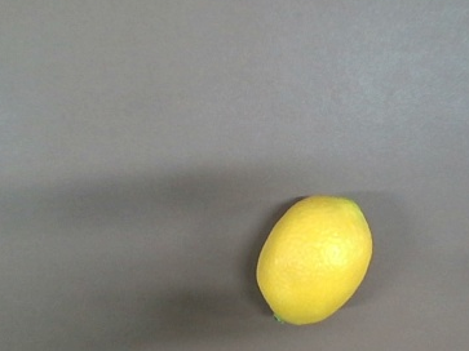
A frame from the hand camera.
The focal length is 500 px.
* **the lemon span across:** 6.3 centimeters.
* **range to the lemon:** 28.8 centimeters.
